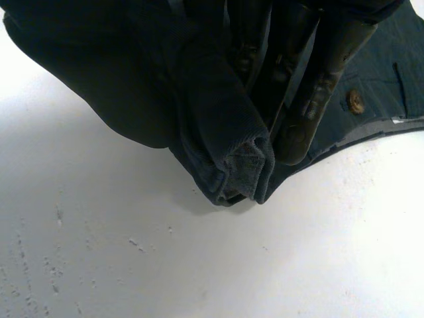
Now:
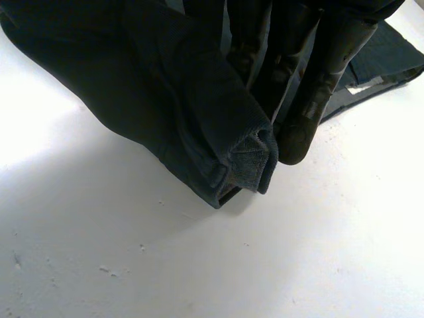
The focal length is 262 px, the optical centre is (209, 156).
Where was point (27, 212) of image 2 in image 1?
[74, 174]
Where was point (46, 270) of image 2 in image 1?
[83, 231]
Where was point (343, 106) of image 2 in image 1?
[382, 132]
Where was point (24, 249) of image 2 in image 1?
[67, 207]
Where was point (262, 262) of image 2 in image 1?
[277, 267]
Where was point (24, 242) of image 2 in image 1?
[68, 200]
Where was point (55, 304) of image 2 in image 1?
[86, 264]
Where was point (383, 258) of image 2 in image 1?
[391, 290]
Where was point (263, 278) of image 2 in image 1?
[274, 283]
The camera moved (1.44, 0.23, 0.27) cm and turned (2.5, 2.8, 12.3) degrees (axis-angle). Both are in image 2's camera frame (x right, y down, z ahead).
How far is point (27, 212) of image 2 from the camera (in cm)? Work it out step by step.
Same point in image 1: (74, 174)
Lens distortion: small
With the camera's turn undone = (74, 174) rotated by (-2.5, -2.8, -12.3) degrees = (65, 217)
Disparity in x = 65 − 27 = 38 px
Pixels from centre = 65 − 209 = -144 px
Depth = (focal length × move right − pixels from centre × move ahead) / disparity = (262 × 1.44 − (-144) × 0.27) / 38 = (377.28 − (-38.88)) / 38 = 416.16 / 38 = 11.0 cm
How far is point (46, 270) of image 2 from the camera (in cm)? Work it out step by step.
Same point in image 1: (83, 231)
Lens distortion: small
With the camera's turn undone = (83, 231) rotated by (-2.5, -2.8, -12.3) degrees = (86, 273)
Disparity in x = 86 − 46 = 40 px
Pixels from centre = 86 − 209 = -123 px
Depth = (focal length × move right − pixels from centre × move ahead) / disparity = (262 × 1.44 − (-123) × 0.27) / 40 = (377.28 − (-33.21)) / 40 = 410.49 / 40 = 10.3 cm
